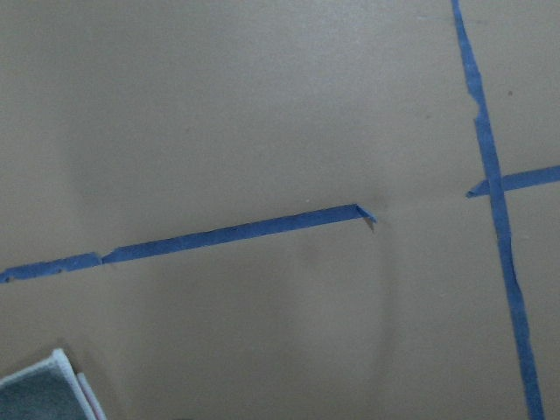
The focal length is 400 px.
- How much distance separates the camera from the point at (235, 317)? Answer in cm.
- 27.5 cm
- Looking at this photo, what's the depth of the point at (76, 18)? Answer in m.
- 0.285 m
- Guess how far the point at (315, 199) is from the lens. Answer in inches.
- 10.8 in
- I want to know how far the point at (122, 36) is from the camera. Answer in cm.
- 28.3 cm
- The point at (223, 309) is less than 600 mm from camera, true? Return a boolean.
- True
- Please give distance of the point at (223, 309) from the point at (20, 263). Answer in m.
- 0.146 m
